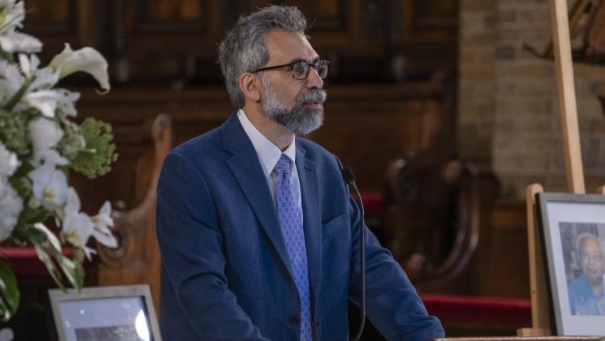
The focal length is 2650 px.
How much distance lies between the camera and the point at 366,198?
52.8 feet

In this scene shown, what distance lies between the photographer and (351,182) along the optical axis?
627 centimetres

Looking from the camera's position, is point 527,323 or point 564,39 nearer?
point 564,39

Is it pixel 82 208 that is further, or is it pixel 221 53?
pixel 82 208

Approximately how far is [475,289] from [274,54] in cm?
843

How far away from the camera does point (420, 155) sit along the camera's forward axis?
15.5 meters

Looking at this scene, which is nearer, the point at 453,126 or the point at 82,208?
the point at 82,208

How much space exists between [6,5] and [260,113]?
2.22m

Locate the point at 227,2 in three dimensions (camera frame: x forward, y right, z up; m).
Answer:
(18.78, -0.53, 1.19)

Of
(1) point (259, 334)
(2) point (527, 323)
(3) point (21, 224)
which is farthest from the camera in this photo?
(2) point (527, 323)

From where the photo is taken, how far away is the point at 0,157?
4.11m

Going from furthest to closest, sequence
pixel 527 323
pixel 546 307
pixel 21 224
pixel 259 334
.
pixel 527 323
pixel 546 307
pixel 259 334
pixel 21 224

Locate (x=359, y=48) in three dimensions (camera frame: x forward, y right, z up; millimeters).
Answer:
(18374, 394, 844)

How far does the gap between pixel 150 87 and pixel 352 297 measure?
11740mm

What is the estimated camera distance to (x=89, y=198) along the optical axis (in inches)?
485

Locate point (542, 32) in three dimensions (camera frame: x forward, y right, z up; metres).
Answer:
(16.12, 1.46, 0.84)

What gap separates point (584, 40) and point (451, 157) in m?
6.23

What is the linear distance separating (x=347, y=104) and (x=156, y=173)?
232 inches

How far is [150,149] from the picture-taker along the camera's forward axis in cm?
1191

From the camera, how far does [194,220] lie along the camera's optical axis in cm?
615

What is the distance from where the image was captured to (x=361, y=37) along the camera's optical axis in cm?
1844

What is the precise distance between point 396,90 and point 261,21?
10.9 m

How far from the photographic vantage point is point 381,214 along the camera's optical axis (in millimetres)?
15913
